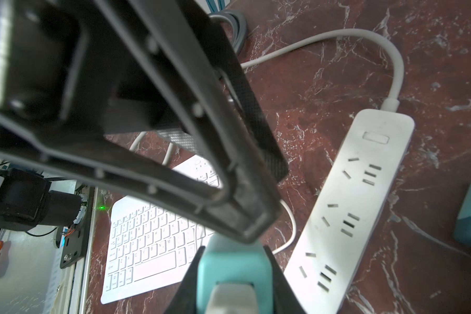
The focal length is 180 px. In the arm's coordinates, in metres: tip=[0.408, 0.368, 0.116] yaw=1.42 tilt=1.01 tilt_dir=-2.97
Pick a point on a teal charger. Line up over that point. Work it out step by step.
Teal charger: pixel (229, 267)
Going straight down, the gripper lands at: (277, 253)
Error right in the image ≈ 0.017 m, after correcting for the viewing angle (in raw pixels, the point is left of the landing spot)
Error up in the image ≈ -0.003 m
Image right, in the arm's axes = (cos(yaw), sin(yaw)) = (cos(1.42), sin(1.42)) = (0.150, 0.989)
Image up, in the arm's axes = (-sin(yaw), cos(yaw)) = (-0.989, 0.150)
Move = error right × image right + error up × image up = 0.017 × (0.150, 0.989) + (-0.003) × (-0.989, 0.150) = (0.006, 0.016) m
Goal = tip + move = (0.408, 0.368) + (0.006, 0.016) = (0.414, 0.384) m
Length of the move = √(0.006² + 0.016²) = 0.017 m
Already lined up (within 0.02 m)? 0.017 < 0.02, so yes
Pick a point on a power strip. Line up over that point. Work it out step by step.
Power strip: pixel (347, 206)
Going straight down, the gripper lands at: (277, 253)
Error right in the image ≈ 0.066 m
Error up in the image ≈ 0.032 m
Image right, in the arm's axes = (cos(yaw), sin(yaw)) = (cos(1.42), sin(1.42)) = (0.150, 0.989)
Image up, in the arm's axes = (-sin(yaw), cos(yaw)) = (-0.989, 0.150)
Move = error right × image right + error up × image up = 0.066 × (0.150, 0.989) + 0.032 × (-0.989, 0.150) = (-0.022, 0.070) m
Goal = tip + move = (0.408, 0.368) + (-0.022, 0.070) = (0.386, 0.438) m
Length of the move = √((-0.022)² + 0.070²) = 0.073 m
Already lined up (within 0.02 m)? 0.073 ≥ 0.02, so no
